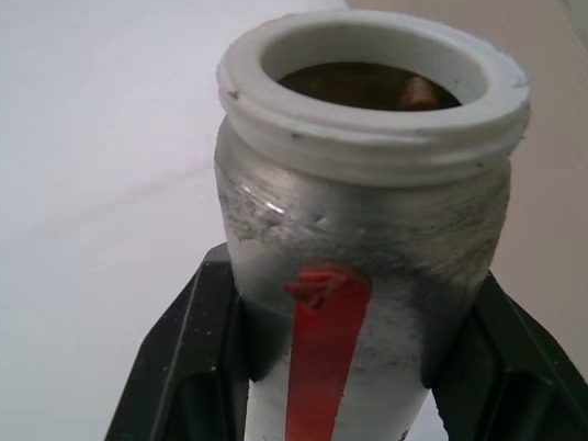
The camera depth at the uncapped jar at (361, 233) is 5.5 cm.
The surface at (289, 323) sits 6.4 cm from the camera.
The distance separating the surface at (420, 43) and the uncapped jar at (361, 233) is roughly 3.1 cm.
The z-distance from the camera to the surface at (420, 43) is 6.3 cm.
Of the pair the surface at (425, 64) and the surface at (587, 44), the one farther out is the surface at (587, 44).
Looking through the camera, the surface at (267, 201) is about 5.7 cm away.
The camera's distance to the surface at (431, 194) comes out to 5.4 cm.
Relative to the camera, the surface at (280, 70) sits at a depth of 6.3 cm.
